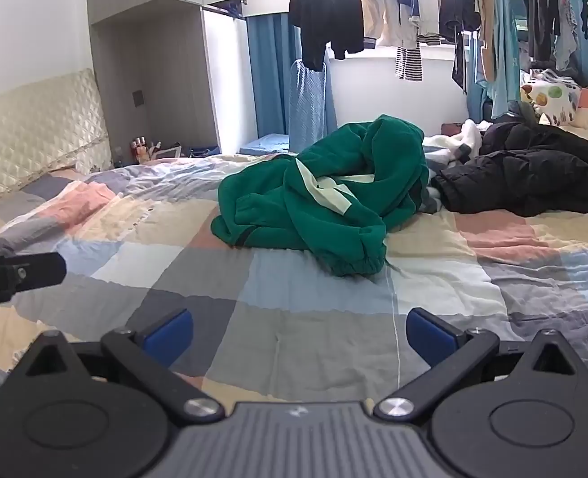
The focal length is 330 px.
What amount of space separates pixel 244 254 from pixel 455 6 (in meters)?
1.448

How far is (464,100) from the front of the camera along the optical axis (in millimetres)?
2192

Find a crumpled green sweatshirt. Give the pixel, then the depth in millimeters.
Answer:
(317,196), 632 millimeters

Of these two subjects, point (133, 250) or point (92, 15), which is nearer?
point (133, 250)

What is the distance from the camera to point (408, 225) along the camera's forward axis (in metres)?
0.666

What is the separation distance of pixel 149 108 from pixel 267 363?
1.812 m

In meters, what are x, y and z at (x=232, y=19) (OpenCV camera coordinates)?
(-0.409, -1.422, 1.802)

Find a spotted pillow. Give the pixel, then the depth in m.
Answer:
(550,97), 1.246 m

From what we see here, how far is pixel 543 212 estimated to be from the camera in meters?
0.635

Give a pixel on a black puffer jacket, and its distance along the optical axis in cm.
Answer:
(532, 174), 62.7 cm

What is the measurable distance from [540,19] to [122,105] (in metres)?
2.287

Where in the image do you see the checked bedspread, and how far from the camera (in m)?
[497,268], 0.499 m

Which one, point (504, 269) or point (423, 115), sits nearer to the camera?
point (504, 269)

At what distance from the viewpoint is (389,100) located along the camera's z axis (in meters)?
2.291

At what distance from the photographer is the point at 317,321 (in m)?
0.467

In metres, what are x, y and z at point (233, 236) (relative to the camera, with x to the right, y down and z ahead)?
(-0.124, -0.005, 0.679)

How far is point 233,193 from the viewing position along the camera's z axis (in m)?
0.780

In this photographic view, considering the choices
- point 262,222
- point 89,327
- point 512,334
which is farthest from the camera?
point 262,222

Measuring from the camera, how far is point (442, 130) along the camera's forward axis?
7.553 ft

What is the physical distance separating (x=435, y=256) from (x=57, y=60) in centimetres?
166.3

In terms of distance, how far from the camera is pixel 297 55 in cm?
215.4
